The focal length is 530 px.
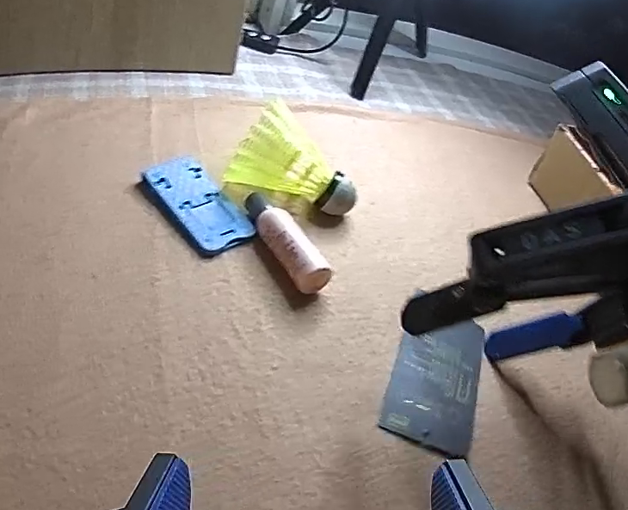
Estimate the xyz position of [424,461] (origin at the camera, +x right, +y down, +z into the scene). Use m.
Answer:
(0.054, 0.099, 0.239)

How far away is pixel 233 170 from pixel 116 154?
0.09 m

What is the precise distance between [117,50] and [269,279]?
0.26m

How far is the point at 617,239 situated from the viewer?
167 millimetres

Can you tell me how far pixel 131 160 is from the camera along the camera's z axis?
1.100 feet

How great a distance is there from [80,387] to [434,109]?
1.394 ft

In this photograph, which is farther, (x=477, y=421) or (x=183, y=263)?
(x=183, y=263)

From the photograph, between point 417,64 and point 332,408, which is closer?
point 332,408

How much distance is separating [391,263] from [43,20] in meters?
0.34

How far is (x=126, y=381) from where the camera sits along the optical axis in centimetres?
22.8

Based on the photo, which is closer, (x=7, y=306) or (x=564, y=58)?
(x=7, y=306)

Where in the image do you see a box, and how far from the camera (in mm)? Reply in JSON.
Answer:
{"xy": [567, 170], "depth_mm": 411}

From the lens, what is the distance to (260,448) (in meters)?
0.22

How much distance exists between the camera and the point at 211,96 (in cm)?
42.2

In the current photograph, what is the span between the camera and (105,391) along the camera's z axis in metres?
0.22

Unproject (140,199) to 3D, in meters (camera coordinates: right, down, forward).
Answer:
(-0.105, -0.035, 0.312)

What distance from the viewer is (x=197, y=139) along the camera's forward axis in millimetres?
368

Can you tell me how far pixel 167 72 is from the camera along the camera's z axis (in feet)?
1.42
